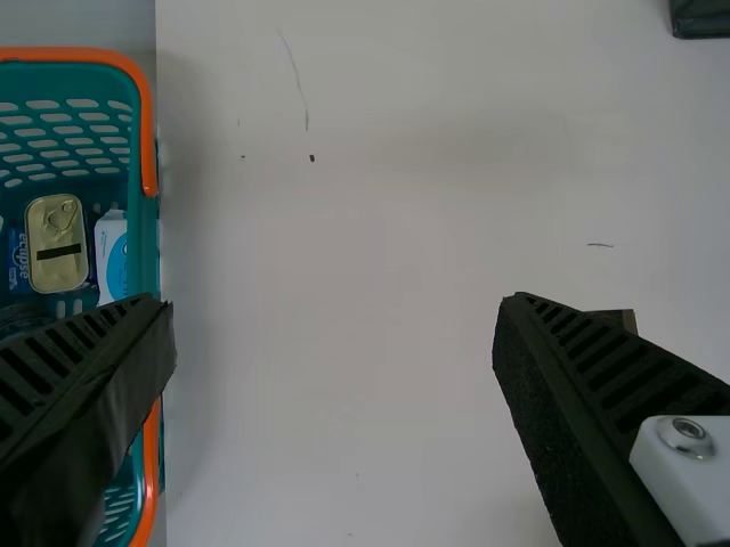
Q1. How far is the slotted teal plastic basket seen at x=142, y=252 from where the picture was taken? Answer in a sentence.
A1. From where the picture was taken, the slotted teal plastic basket seen at x=142, y=252 is about 30.5 cm away.

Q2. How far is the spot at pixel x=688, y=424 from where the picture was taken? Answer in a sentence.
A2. From where the picture was taken, the spot at pixel x=688, y=424 is about 6.6 cm away.

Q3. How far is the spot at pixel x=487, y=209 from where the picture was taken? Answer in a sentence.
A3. From where the picture was taken, the spot at pixel x=487, y=209 is about 38.0 cm away.

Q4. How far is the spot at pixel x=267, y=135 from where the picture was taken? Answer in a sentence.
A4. From where the picture was taken, the spot at pixel x=267, y=135 is about 38.1 cm away.

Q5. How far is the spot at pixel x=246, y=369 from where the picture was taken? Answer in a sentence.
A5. From where the picture was taken, the spot at pixel x=246, y=369 is about 34.4 cm away.

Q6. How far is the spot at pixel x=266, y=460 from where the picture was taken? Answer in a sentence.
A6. From where the picture was taken, the spot at pixel x=266, y=460 is about 33.2 cm away.

